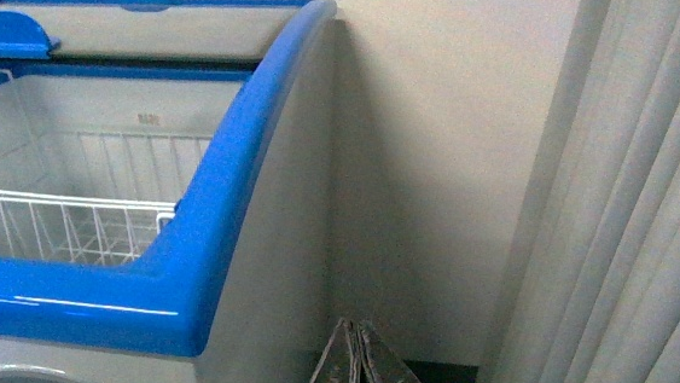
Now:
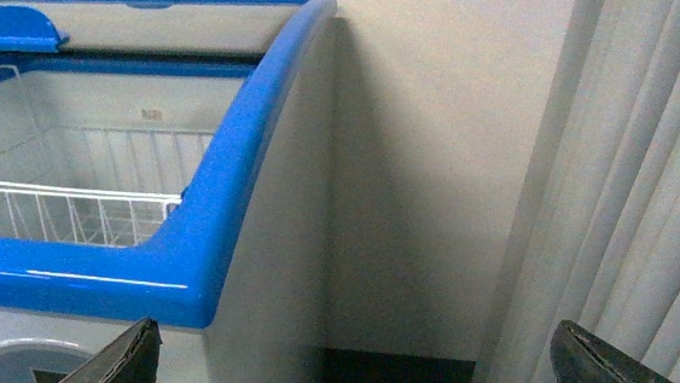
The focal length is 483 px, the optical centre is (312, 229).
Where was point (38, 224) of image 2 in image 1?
[32, 232]
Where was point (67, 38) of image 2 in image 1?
[58, 43]
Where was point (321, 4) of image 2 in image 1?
[320, 6]
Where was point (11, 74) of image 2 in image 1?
[4, 79]
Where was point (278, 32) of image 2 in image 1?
[276, 35]
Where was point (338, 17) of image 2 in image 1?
[338, 19]
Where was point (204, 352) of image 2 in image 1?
[196, 380]
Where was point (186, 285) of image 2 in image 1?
[176, 312]
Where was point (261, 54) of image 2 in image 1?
[258, 59]
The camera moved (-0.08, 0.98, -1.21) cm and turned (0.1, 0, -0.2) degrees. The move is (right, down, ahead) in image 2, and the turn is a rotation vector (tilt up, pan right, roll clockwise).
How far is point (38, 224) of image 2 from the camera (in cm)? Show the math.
Match in image 1: (32, 232)
Lens distortion: small
With the camera's turn undone = (32, 232) rotated by (-0.1, 0, 0.2) degrees = (32, 232)
Shift in y = 232 - 224 = 8 px, too small to triangulate
Depth ≈ 64.0 cm
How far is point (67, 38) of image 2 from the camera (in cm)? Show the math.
Match in image 1: (58, 43)
Lens distortion: small
With the camera's turn undone = (58, 43) rotated by (-0.1, 0, 0.2) degrees = (59, 43)
Shift in x = 59 - 67 = -8 px, too small to triangulate
Depth ≈ 45.9 cm
